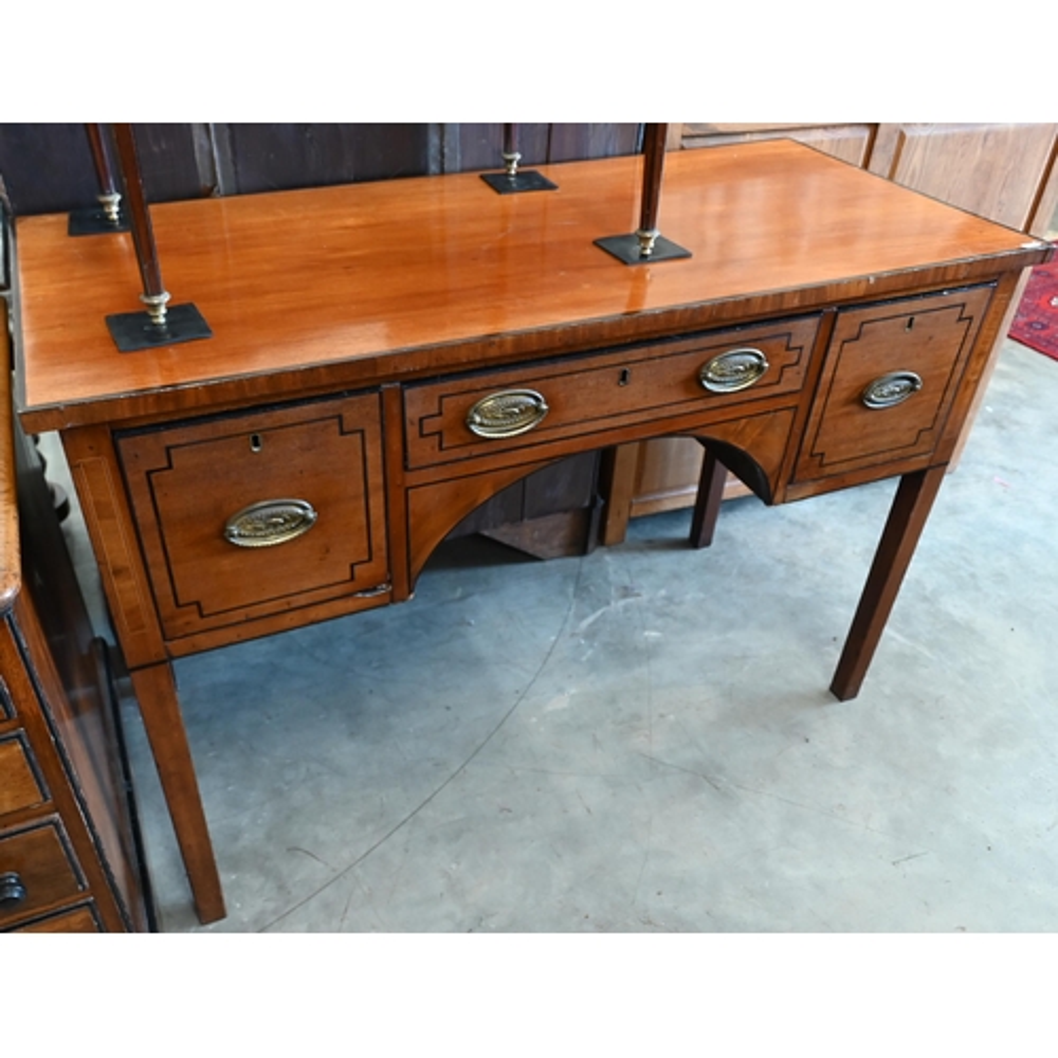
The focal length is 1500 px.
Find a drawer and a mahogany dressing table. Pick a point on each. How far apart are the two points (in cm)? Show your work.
Drawer: at (604, 392), depth ≈ 178.0 cm
Mahogany dressing table: at (491, 379), depth ≈ 169.0 cm
Difference in the image plane ≈ 13.1 cm
Depth difference = 178.0 - 169.0 = 9.0 cm
Straight-line distance = √(difference in the image plane² + depth difference²) = √(13.1² + 9.0²) = 15.9 cm
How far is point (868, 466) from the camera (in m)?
2.081
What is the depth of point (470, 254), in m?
1.825
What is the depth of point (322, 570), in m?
1.729
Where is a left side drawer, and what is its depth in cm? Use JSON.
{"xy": [259, 511], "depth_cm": 164.2}
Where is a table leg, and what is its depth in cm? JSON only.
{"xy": [180, 786], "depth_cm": 181.8}
